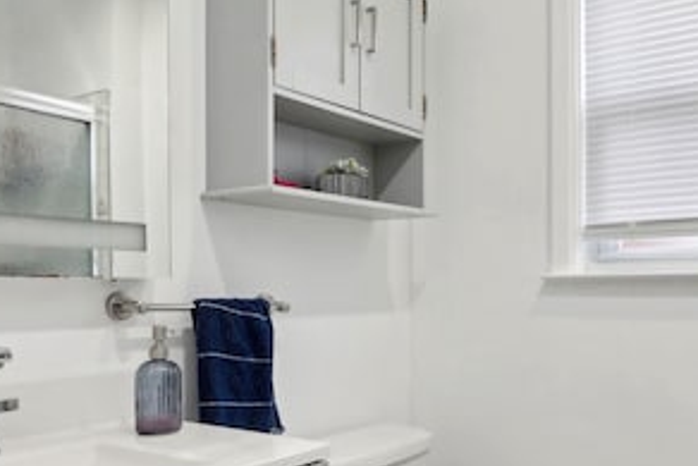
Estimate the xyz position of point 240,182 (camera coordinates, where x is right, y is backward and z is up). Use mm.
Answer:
(-229, -1664, 105)

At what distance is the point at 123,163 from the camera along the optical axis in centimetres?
157

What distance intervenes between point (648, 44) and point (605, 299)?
699 mm

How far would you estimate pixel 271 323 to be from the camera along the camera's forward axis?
1.69 meters

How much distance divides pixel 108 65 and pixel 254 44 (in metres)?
0.30

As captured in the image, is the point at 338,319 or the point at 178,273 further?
the point at 338,319

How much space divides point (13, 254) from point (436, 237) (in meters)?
1.19

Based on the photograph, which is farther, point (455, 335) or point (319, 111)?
point (455, 335)

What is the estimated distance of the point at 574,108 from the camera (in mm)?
1977

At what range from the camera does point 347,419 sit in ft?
6.60

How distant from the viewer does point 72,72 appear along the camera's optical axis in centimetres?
152

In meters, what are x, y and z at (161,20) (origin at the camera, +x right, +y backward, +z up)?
(-0.38, -1.66, 0.44)

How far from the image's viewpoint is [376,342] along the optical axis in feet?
7.02

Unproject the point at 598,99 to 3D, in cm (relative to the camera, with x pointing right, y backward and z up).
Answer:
(70, -197, 37)

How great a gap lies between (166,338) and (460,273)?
96 centimetres

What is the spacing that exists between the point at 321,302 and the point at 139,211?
1.91ft

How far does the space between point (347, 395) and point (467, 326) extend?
1.36 ft

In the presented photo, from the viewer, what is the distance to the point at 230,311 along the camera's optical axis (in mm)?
1628

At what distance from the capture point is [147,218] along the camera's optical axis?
1587 millimetres

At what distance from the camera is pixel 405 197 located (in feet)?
6.83

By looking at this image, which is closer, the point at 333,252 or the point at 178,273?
the point at 178,273
